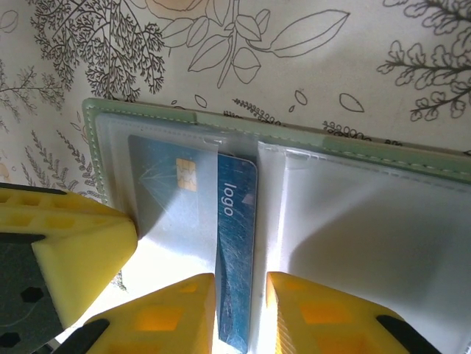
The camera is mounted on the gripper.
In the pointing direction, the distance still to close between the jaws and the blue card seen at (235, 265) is 11 millimeters.
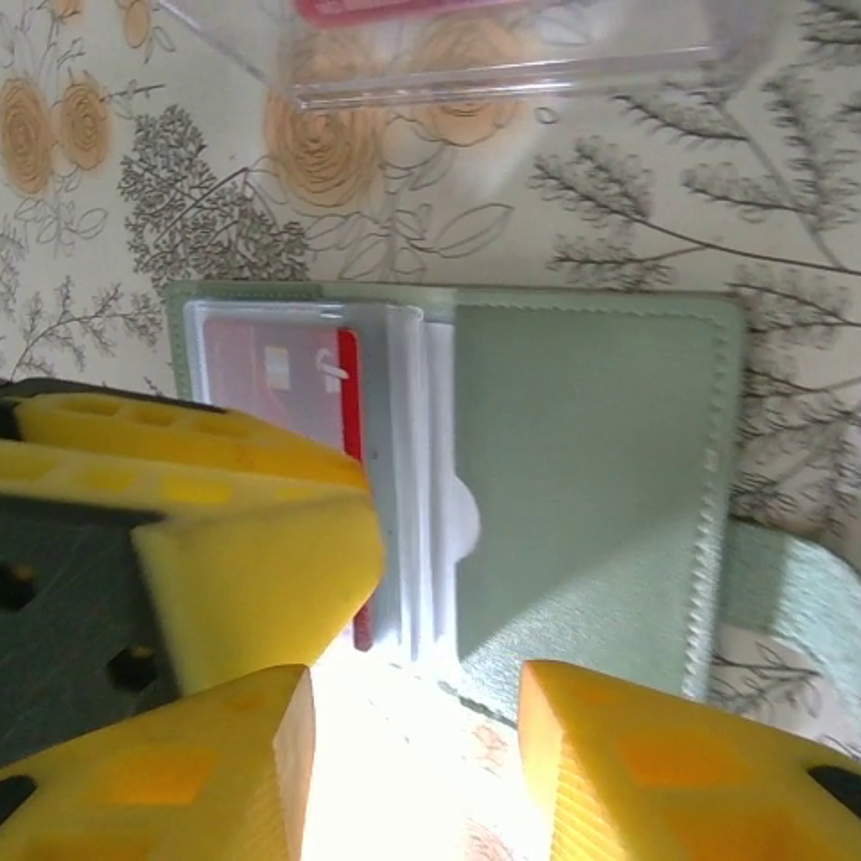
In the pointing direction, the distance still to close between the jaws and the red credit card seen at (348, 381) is 85 millimeters.
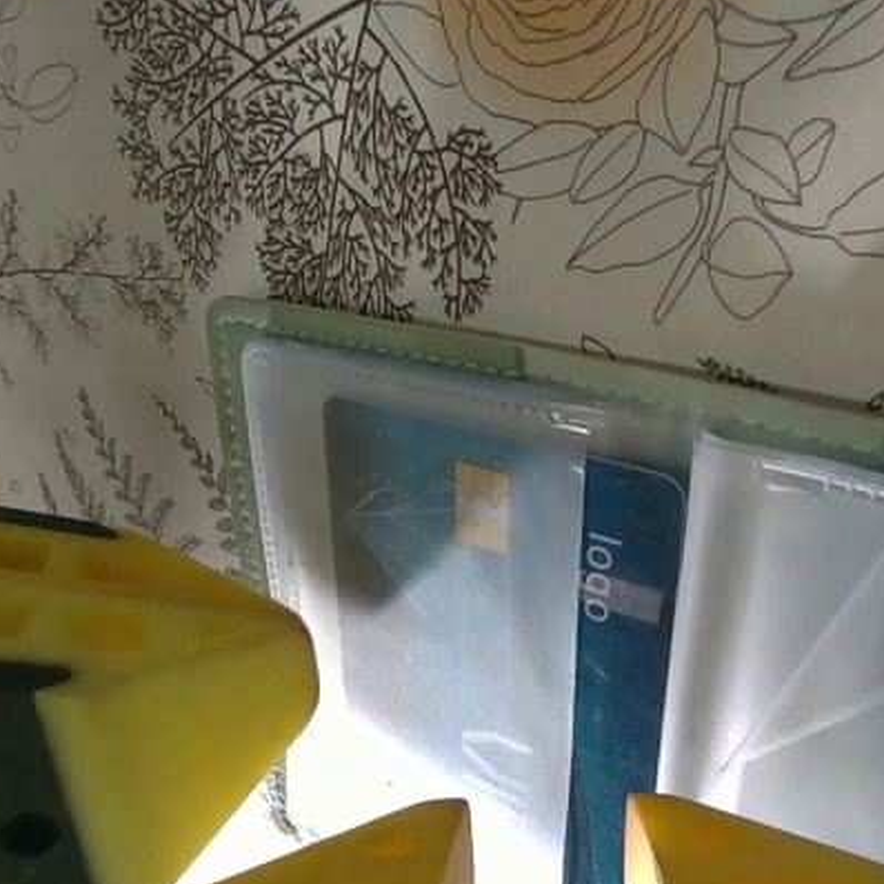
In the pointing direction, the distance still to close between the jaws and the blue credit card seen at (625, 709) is 21 millimeters.
